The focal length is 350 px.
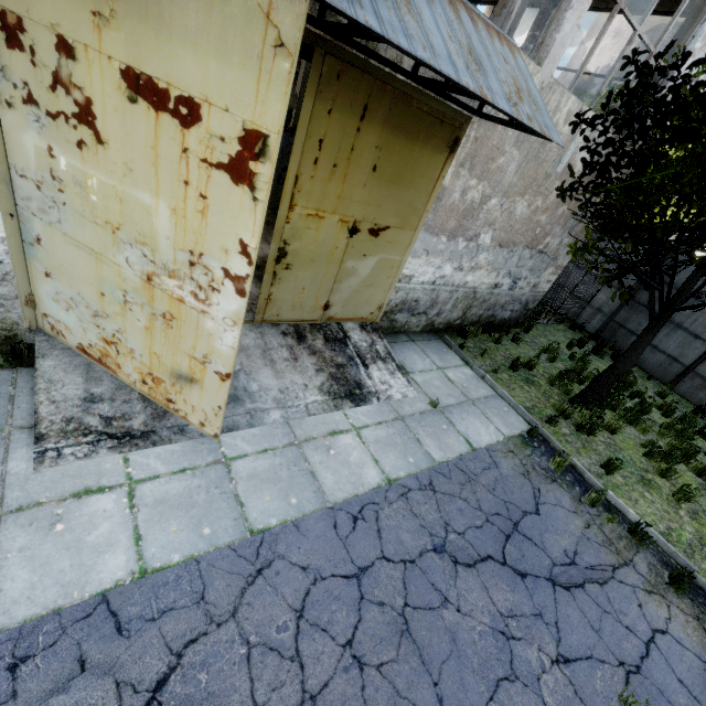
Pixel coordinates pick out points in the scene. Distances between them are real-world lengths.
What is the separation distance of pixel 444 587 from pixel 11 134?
6.32 meters

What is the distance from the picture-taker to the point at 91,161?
3000mm

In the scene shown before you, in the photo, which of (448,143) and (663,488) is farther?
(663,488)

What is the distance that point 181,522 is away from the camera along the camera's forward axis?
143 inches

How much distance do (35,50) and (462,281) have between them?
7.69 m

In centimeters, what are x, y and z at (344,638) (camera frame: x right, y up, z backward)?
(-8, -270, -334)

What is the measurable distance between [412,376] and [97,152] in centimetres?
588

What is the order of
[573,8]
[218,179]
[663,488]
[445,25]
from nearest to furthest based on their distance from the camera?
1. [218,179]
2. [445,25]
3. [573,8]
4. [663,488]

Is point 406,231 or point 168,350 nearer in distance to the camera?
point 168,350

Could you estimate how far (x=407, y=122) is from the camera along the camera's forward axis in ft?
16.9

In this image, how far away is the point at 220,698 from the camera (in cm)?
275

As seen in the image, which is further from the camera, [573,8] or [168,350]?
[573,8]

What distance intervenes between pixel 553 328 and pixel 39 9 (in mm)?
14441

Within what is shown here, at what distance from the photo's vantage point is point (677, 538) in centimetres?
613

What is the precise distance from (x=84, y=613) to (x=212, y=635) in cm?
103

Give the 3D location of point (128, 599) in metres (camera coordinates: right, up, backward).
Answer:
(-1.93, -2.11, -3.03)

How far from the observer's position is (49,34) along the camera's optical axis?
2.64m

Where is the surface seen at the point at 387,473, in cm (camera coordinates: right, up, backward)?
(50, -173, -507)

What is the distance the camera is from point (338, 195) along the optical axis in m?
5.35

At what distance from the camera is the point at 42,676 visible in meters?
2.54

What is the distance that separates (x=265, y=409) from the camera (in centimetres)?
515

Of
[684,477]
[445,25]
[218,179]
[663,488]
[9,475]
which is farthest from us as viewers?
[684,477]

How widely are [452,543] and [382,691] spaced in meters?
1.83
